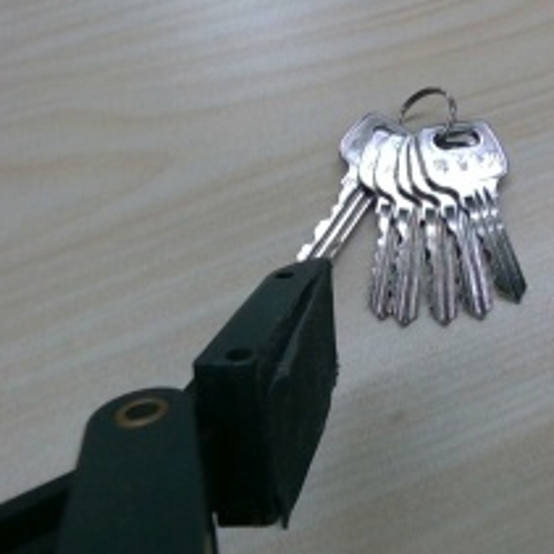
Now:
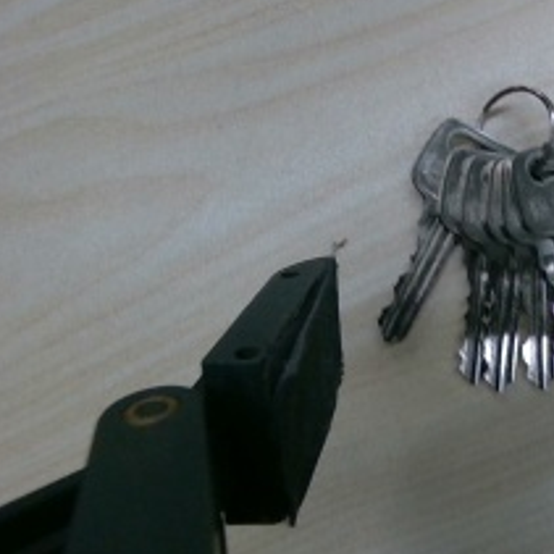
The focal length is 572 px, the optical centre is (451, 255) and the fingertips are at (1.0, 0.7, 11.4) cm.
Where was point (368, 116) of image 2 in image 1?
[307, 112]
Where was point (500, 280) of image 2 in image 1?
[409, 229]
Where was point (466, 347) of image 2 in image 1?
[376, 288]
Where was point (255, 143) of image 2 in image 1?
[214, 131]
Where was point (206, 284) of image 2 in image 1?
[153, 231]
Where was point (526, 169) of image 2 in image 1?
[430, 139]
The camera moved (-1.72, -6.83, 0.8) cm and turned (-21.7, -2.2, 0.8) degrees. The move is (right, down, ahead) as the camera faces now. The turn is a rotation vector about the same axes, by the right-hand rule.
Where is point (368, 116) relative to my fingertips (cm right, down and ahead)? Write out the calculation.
In image 1: (307, 112)
Lens distortion: small
Corrected for the turn = (307, 112) rotated by (21.7, 2.2, -0.8) degrees = (301, -151)
Parallax in y = -151 − 116 = -267 px
Pixels from centre = -151 − 255 = -406 px
Depth = (focal length × move down − pixels from centre × move ahead) / parallax = (572 × (-6.83) − (-406) × 0.8) / (-267) = (-3906.76 − (-324.8)) / (-267) = -3581.96 / (-267) = 13.4 cm
Right of the camera = (x − centre x) × depth / focal length = (368 − 451) × 13.4 / 572 = -1.9 cm
Down from the camera = (y − centre y) × depth / focal length = (116 − 255) × 13.4 / 572 = -3.3 cm
From the fingertips = (right, down, depth) − fingertips = (-1.9, -3.3, 13.4) − (1.0, 0.7, 11.4) = (-2.9, -4.0, 2.0) cm
Between the fingers? no
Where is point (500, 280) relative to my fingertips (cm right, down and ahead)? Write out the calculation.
In image 1: (409, 229)
Lens distortion: small
Corrected for the turn = (409, 229) rotated by (21.7, 2.2, -0.8) degrees = (426, -2)
Parallax in y = -2 − 280 = -282 px
Pixels from centre = -2 − 255 = -257 px
Depth = (focal length × move down − pixels from centre × move ahead) / parallax = (572 × (-6.83) − (-257) × 0.8) / (-282) = (-3906.76 − (-205.6)) / (-282) = -3701.16 / (-282) = 13.1 cm
Right of the camera = (x − centre x) × depth / focal length = (500 − 451) × 13.1 / 572 = 1.1 cm
Down from the camera = (y − centre y) × depth / focal length = (280 − 255) × 13.1 / 572 = 0.6 cm
From the fingertips = (right, down, depth) − fingertips = (1.1, 0.6, 13.1) − (1.0, 0.7, 11.4) = (0.1, -0.1, 1.7) cm
Between the fingers? no
